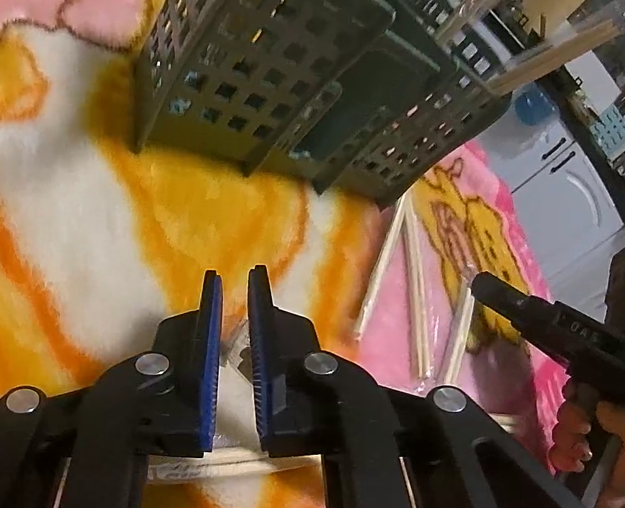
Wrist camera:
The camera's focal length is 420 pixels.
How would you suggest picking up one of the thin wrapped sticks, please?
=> Please grip it gently near the middle so that it stays balanced and doesn't snap.
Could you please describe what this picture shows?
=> A black gripper points at thin wrapped sticks and a dark slotted basket on a colourful fuzzy blanket, with a hand holding another black tool at the right and white cabinets behind.
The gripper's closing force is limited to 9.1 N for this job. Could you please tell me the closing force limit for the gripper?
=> It is 9.1 N.
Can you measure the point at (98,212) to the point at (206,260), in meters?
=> about 0.047 m
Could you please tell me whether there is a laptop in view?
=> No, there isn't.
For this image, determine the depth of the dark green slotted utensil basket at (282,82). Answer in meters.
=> about 0.161 m
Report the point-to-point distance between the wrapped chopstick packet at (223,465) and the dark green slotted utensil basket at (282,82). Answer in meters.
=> about 0.149 m
